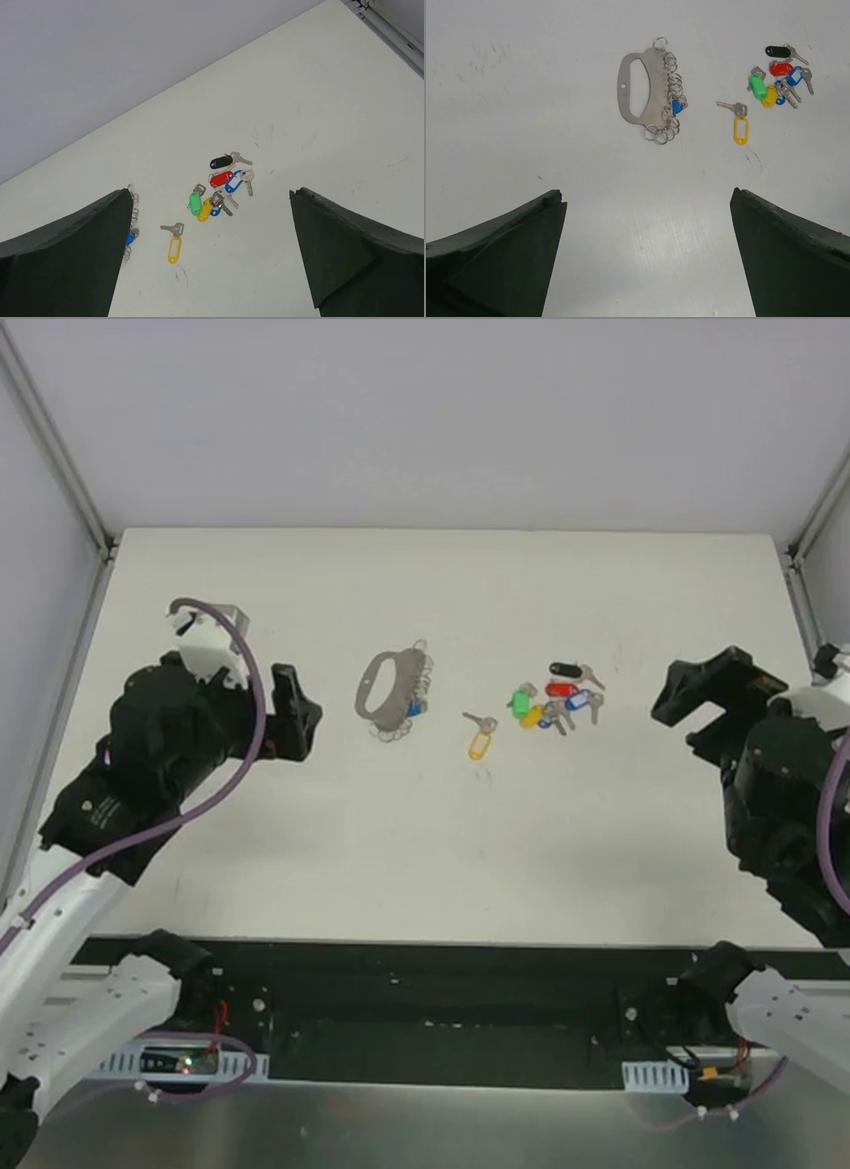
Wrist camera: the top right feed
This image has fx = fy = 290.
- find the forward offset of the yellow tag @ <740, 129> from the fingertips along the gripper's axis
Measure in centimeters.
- 25.4 cm
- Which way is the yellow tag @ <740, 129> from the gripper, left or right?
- Right
